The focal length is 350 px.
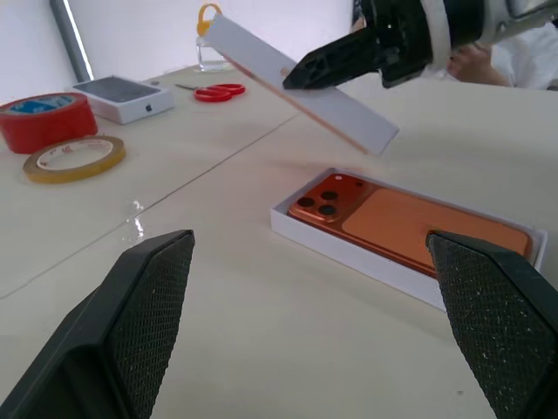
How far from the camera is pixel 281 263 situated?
244 mm

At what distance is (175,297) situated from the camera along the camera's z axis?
86 millimetres

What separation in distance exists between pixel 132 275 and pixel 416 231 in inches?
8.18

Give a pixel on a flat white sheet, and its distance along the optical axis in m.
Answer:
(340,113), 0.285 m

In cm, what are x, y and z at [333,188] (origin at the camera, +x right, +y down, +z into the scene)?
(4.4, -1.9, 28.3)

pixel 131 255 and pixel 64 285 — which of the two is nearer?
pixel 131 255

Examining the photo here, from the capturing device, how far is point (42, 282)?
9.35 inches

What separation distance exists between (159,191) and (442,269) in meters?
0.290

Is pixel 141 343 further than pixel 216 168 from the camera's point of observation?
No

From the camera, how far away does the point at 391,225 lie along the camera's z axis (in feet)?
0.799

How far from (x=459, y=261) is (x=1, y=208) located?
0.389m

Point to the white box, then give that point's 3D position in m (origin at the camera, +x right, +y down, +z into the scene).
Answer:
[350,257], at (0.048, 0.031, 0.233)

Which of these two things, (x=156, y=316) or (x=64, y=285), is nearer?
(x=156, y=316)

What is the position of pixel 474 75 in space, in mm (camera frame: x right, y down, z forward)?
(483, -337, 842)

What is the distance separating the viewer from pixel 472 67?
83.4cm

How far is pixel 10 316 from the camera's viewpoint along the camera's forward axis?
214 millimetres

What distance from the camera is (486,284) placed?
0.074 meters

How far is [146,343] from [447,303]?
7.6 centimetres

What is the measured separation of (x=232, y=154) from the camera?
393 mm
